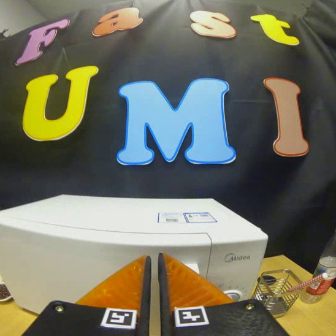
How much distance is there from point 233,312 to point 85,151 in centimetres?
58.9

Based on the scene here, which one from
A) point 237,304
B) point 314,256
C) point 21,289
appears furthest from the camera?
point 314,256

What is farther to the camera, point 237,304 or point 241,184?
point 241,184

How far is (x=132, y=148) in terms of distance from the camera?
55.5 cm

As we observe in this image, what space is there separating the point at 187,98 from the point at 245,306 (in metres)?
0.574

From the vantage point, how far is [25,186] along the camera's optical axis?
1.844 feet

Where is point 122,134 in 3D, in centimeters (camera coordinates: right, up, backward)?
(-13.1, 11.2, -56.1)

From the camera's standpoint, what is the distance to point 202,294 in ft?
0.282

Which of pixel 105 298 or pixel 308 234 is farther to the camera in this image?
pixel 308 234

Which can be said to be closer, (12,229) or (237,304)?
(237,304)

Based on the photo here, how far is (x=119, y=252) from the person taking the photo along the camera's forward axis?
0.185 meters

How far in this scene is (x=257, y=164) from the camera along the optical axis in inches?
20.95

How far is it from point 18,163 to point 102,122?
0.356 metres

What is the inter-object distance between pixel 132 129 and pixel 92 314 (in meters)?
0.542

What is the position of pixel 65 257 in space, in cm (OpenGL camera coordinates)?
(-11.5, -11.6, -18.3)

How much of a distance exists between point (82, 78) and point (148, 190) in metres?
0.490

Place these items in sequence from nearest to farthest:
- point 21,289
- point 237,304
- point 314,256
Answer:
point 237,304 → point 21,289 → point 314,256

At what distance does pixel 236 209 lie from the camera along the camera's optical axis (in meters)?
0.535

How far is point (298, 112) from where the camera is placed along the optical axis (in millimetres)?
526

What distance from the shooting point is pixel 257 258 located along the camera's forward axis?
0.627ft

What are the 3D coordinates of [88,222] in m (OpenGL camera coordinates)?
(-0.105, -0.082, -0.240)

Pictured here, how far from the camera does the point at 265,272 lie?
346mm

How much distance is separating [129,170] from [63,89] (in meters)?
0.414
